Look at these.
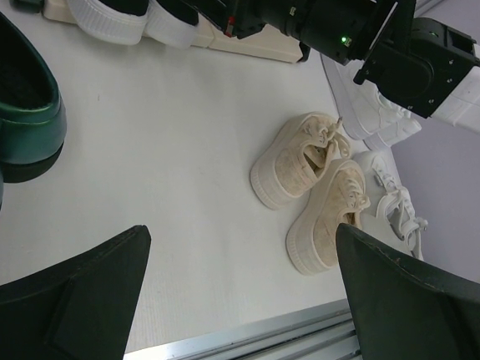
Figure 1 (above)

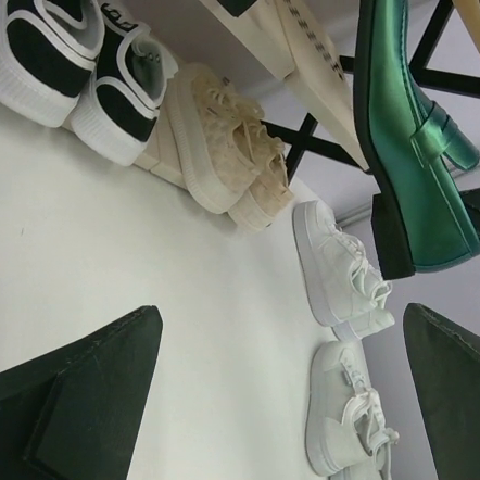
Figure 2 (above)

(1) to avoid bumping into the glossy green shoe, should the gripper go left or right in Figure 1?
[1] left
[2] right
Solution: 2
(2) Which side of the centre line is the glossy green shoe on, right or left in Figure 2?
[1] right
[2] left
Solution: 1
